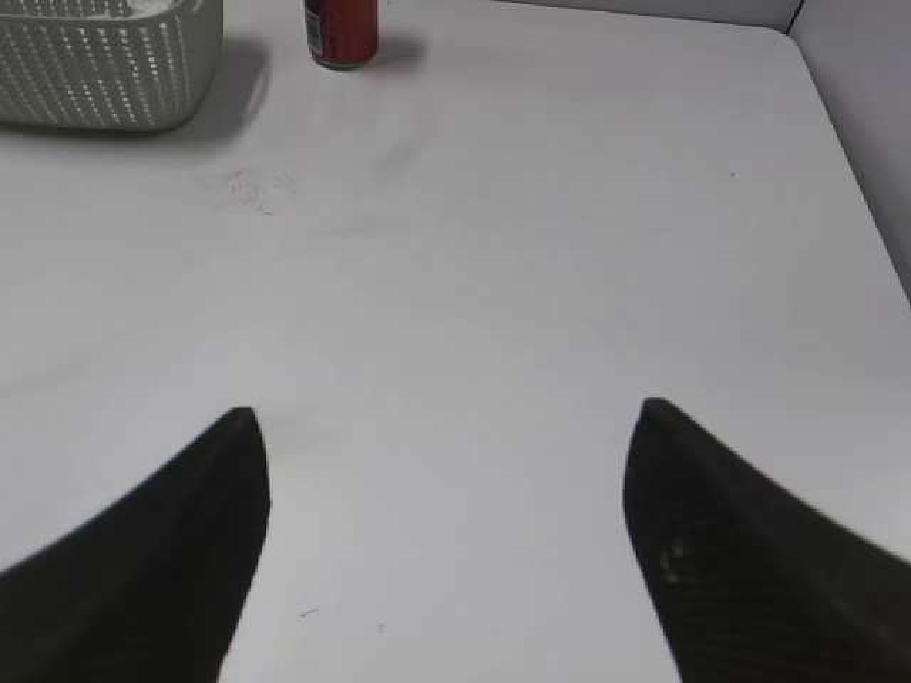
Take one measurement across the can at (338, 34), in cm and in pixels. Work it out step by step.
Actual size ≈ 5.2 cm
Edges: (308, 34), (377, 34)
Size in pixels = 377 - 308 = 69 px
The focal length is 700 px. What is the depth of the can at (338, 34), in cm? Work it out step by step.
Distance = focal length · actual size / size in pixels = 700 · 5.2 / 69 = 52.8 cm
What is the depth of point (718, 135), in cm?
52.5
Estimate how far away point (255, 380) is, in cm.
36.5
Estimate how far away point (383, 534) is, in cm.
32.0
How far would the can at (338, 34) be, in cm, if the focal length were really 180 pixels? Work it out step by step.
Distance = focal length · actual size / size in pixels = 180 · 5.2 / 69 = 13.6 cm
